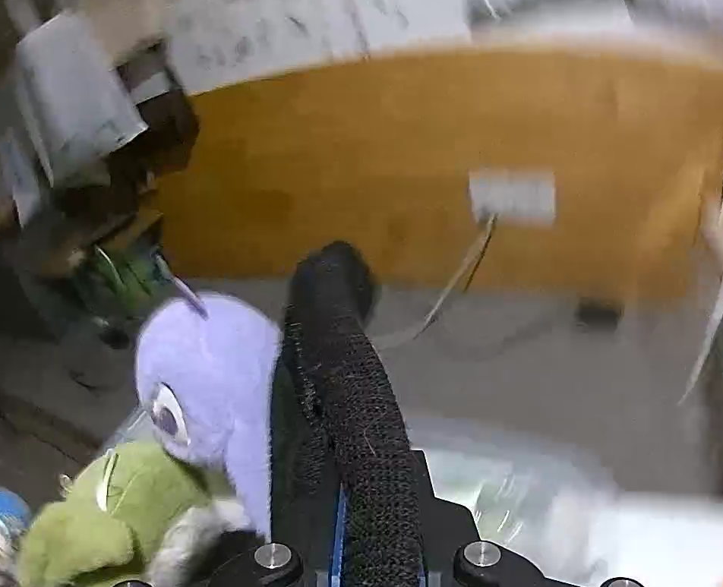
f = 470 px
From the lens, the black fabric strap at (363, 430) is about 10.4 centimeters away.
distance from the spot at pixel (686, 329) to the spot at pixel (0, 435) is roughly 259.9 centimeters
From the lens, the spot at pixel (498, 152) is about 82.7 centimeters away.
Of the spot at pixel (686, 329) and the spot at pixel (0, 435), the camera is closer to the spot at pixel (686, 329).
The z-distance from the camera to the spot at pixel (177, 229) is 129.0 centimeters.
